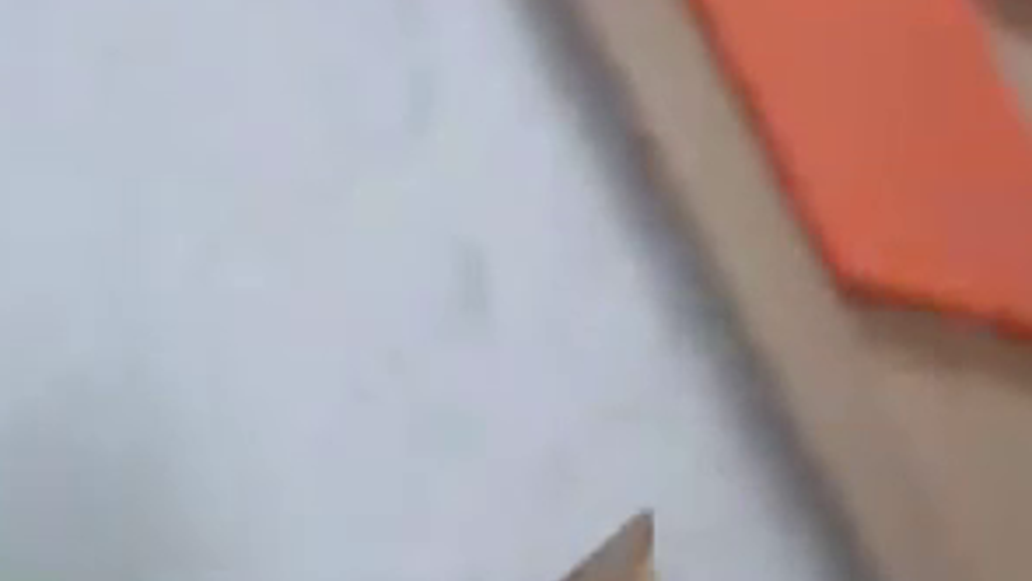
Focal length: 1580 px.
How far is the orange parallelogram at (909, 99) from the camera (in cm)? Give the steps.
Actual size ≈ 2.5 cm
Endpoints: (774, 167), (996, 56)
Size in the image = √((996 - 774)² + (167 - 56)²) = 248 px
Depth = focal length × actual size / size in the image = 1580 × 2.5 / 248 = 15.9 cm
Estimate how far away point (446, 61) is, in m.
0.171
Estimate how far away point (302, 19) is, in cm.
17.0
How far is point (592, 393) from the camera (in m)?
0.176
